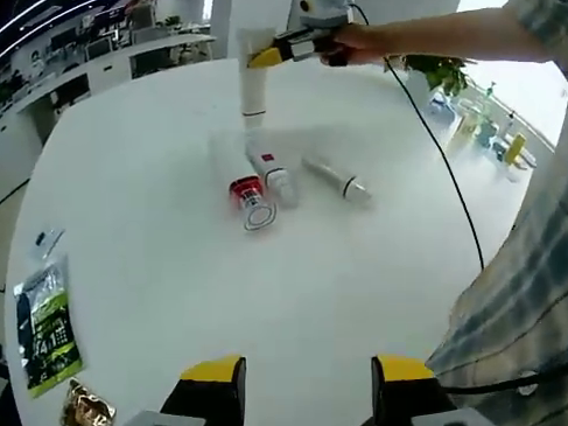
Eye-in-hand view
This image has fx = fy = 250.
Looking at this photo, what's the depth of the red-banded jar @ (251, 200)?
27.3 cm
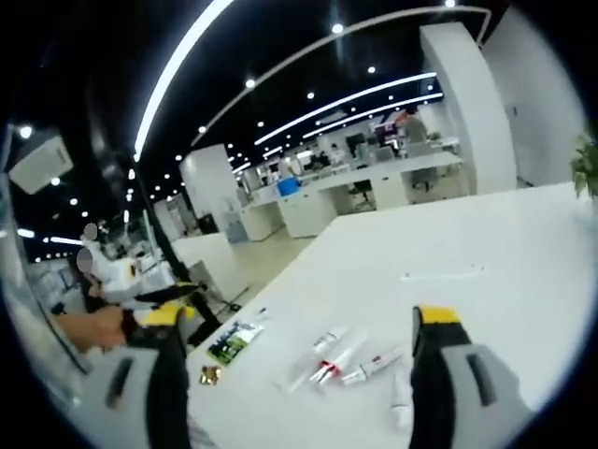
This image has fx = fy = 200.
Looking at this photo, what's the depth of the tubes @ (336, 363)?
27.4 cm
